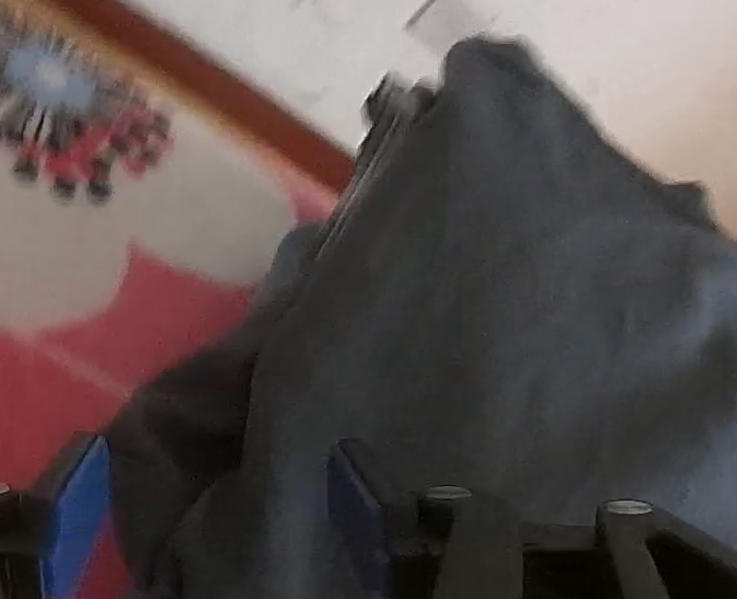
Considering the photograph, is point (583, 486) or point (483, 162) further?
point (483, 162)

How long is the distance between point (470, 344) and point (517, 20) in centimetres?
86.7

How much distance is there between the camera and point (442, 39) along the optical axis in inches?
39.97

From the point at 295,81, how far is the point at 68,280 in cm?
86.4

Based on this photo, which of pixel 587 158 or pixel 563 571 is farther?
pixel 587 158

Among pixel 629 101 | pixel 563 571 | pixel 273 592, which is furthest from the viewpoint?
pixel 629 101

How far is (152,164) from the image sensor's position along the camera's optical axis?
13.14 inches

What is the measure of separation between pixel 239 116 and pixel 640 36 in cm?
56.1

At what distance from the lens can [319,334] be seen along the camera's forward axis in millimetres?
188

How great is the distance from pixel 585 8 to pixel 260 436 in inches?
36.09

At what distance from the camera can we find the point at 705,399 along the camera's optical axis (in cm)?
23.5

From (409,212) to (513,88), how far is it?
7.8 cm

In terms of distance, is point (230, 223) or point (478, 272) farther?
point (230, 223)

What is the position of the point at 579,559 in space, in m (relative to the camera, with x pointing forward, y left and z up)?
(0.101, -0.028, -0.033)

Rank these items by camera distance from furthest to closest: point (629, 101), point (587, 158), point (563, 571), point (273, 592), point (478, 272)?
point (629, 101), point (587, 158), point (478, 272), point (273, 592), point (563, 571)

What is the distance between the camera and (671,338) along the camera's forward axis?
241 millimetres

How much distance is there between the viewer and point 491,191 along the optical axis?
0.237 m

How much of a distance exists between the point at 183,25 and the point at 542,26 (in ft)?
1.570

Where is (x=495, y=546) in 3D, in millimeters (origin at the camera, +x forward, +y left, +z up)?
(92, -15, -28)

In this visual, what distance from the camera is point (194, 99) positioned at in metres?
1.129

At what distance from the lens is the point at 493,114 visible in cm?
25.9

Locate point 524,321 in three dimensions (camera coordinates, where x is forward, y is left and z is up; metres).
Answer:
(0.215, -0.041, -0.006)

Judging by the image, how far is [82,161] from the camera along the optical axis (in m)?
0.312
